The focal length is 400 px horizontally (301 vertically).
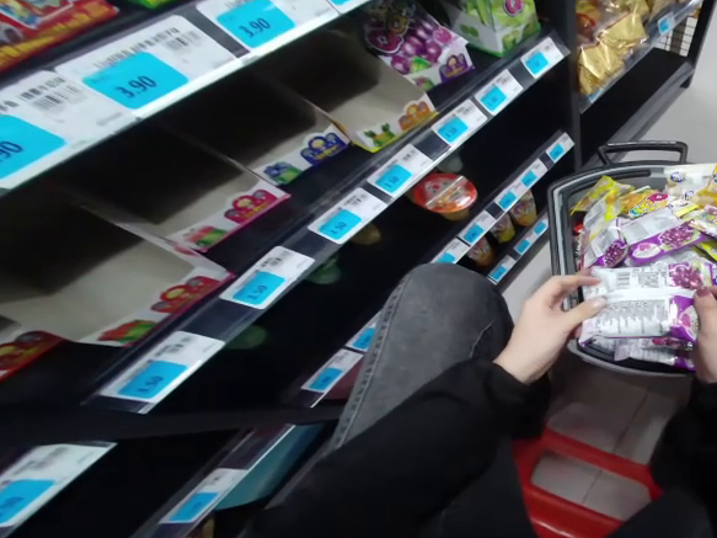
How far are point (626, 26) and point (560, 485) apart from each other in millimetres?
1162

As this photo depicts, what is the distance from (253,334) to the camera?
2.498 feet

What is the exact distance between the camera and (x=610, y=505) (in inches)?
26.90

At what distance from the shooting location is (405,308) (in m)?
0.432

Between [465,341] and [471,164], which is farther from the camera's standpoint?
[471,164]

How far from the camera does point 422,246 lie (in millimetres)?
748

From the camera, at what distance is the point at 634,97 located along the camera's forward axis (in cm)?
113.0

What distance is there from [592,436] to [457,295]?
2.152 feet

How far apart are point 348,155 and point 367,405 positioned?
360 millimetres

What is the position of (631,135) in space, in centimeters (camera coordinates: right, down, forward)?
(65.4, -50.8, 93.7)

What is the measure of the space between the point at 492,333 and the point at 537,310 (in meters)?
0.103

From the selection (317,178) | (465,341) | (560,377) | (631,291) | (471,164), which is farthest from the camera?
(560,377)

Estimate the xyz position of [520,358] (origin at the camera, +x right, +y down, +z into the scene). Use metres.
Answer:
(0.110, 0.097, 0.316)

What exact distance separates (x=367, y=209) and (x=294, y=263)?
0.105 meters

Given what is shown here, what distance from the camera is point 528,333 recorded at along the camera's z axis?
322mm

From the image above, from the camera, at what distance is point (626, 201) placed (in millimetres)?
579

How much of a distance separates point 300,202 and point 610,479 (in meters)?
0.861

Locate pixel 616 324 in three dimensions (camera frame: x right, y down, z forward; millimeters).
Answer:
(184, 63, 284)

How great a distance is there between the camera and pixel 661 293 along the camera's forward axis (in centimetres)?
26.9

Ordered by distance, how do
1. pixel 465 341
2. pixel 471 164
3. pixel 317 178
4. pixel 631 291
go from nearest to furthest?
pixel 631 291 < pixel 465 341 < pixel 317 178 < pixel 471 164

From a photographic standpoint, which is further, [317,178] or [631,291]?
[317,178]

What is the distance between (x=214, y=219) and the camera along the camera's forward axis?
53.1cm

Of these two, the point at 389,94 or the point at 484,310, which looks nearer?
the point at 484,310
